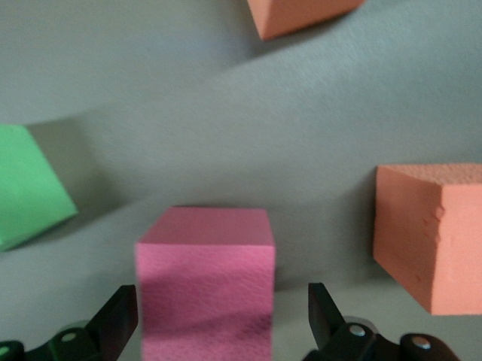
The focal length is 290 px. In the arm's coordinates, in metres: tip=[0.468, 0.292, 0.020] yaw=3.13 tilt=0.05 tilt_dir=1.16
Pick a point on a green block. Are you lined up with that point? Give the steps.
Green block: pixel (35, 202)
Where the gripper would land: (223, 287)
Error right in the picture ≈ -0.101 m
Error up in the picture ≈ 0.050 m
Picture right, in the arm's axes = (cos(yaw), sin(yaw)) = (cos(3.13), sin(3.13)) = (-1.000, 0.012)
Picture up, in the arm's axes = (-sin(yaw), cos(yaw)) = (-0.012, -1.000)
Move = error right × picture right + error up × picture up = -0.101 × (-1.000, 0.012) + 0.050 × (-0.012, -1.000) = (0.100, -0.051) m
Target = tip + move = (0.468, 0.292) + (0.100, -0.051) = (0.568, 0.241) m
Length of the move = √(0.100² + (-0.051)²) = 0.112 m
Lined up (within 0.02 m)? 0.112 ≥ 0.02, so no
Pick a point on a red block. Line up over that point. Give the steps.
Red block: pixel (205, 261)
Where the gripper would land: (223, 287)
Error right in the picture ≈ -0.004 m
Error up in the picture ≈ 0.033 m
Picture right, in the arm's axes = (cos(yaw), sin(yaw)) = (cos(3.13), sin(3.13)) = (-1.000, 0.012)
Picture up, in the arm's axes = (-sin(yaw), cos(yaw)) = (-0.012, -1.000)
Move = error right × picture right + error up × picture up = -0.004 × (-1.000, 0.012) + 0.033 × (-0.012, -1.000) = (0.004, -0.033) m
Target = tip + move = (0.468, 0.292) + (0.004, -0.033) = (0.472, 0.259) m
Length of the move = √(0.004² + (-0.033)²) = 0.033 m
Lined up before the move (within 0.02 m)? 0.033 ≥ 0.02, so no
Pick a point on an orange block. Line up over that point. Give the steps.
Orange block: pixel (427, 242)
Where the gripper would land: (223, 287)
Error right in the picture ≈ 0.096 m
Error up in the picture ≈ 0.035 m
Picture right, in the arm's axes = (cos(yaw), sin(yaw)) = (cos(3.13), sin(3.13)) = (-1.000, 0.012)
Picture up, in the arm's axes = (-sin(yaw), cos(yaw)) = (-0.012, -1.000)
Move = error right × picture right + error up × picture up = 0.096 × (-1.000, 0.012) + 0.035 × (-0.012, -1.000) = (-0.096, -0.034) m
Target = tip + move = (0.468, 0.292) + (-0.096, -0.034) = (0.372, 0.258) m
Length of the move = √((-0.096)² + (-0.034)²) = 0.102 m
Lined up before the move (within 0.02 m)? 0.102 ≥ 0.02, so no
